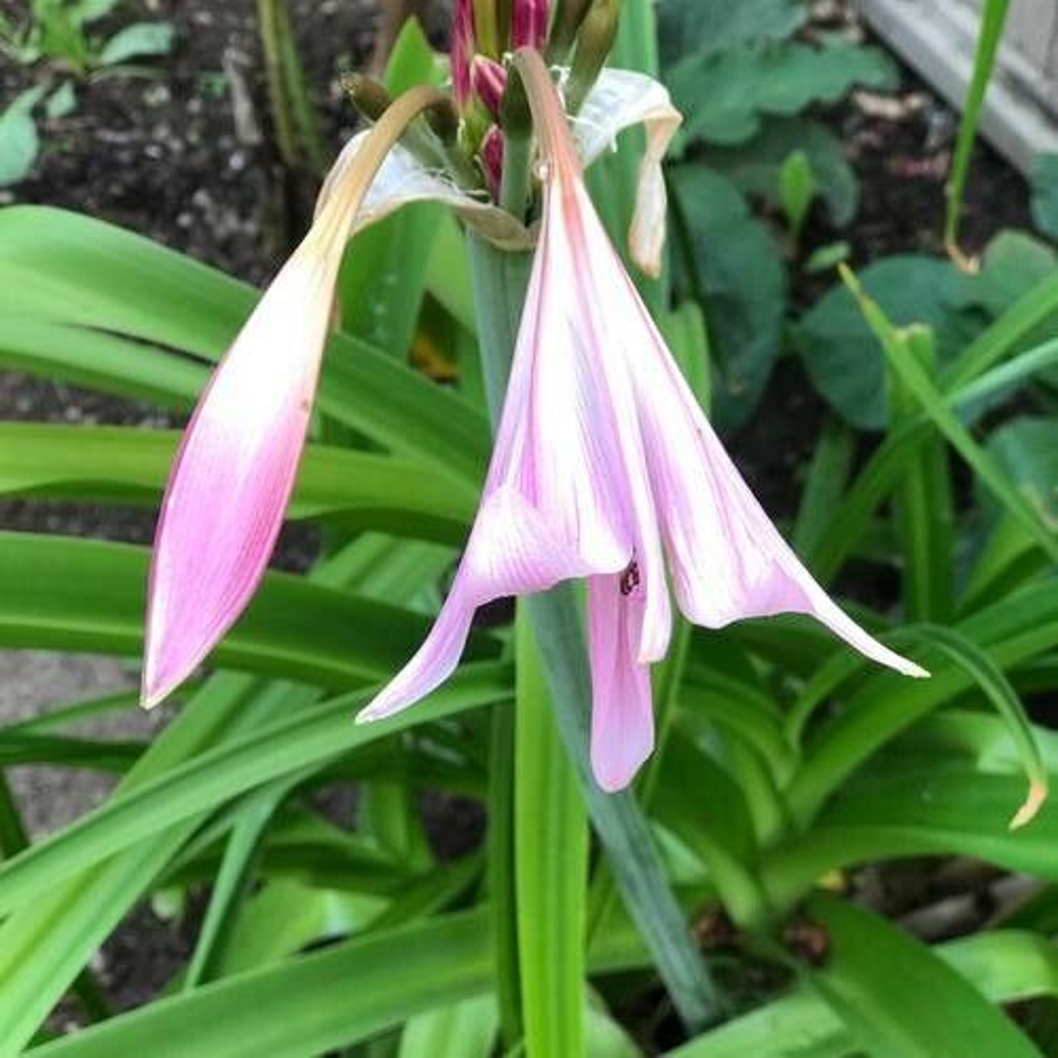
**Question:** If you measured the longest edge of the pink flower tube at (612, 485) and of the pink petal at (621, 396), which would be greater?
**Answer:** The pink flower tube.

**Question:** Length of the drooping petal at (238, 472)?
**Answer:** 95 mm.

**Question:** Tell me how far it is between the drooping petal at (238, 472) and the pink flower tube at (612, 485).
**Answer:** 73 mm.

